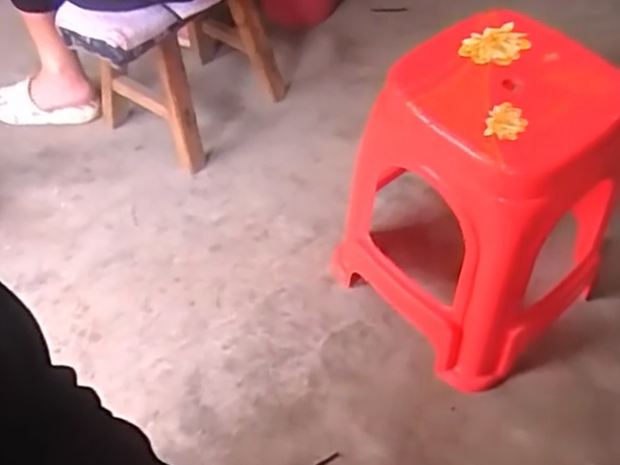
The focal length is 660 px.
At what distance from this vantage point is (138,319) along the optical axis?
1281 millimetres

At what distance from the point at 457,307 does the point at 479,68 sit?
0.375m

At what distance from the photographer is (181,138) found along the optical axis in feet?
4.808

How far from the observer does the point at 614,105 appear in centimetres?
85.2

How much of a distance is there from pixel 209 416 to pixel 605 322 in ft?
2.384

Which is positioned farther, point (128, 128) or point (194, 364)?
point (128, 128)

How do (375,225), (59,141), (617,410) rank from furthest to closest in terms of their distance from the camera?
(59,141) > (375,225) > (617,410)

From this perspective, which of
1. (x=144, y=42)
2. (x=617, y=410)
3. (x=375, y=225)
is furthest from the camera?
(x=375, y=225)

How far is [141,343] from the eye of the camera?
1266 mm

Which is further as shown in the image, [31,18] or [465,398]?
[31,18]

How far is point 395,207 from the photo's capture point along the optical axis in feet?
4.551

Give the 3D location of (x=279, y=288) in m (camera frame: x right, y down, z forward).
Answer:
(-0.056, 0.108, 1.287)

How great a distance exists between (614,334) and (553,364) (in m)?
0.129

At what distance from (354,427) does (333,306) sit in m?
0.238

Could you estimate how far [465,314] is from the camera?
105.1 centimetres

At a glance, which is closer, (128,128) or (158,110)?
(158,110)

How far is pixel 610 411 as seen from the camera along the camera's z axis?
1072 mm

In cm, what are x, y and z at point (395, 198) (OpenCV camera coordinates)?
(18.3, -7.4, 141.2)

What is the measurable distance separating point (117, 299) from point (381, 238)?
1.753 ft

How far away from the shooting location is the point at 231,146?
5.210ft

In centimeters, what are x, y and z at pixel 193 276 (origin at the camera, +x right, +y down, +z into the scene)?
(-22.3, 8.5, 131.9)

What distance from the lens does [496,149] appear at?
853 millimetres

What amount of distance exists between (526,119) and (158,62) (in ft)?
2.573
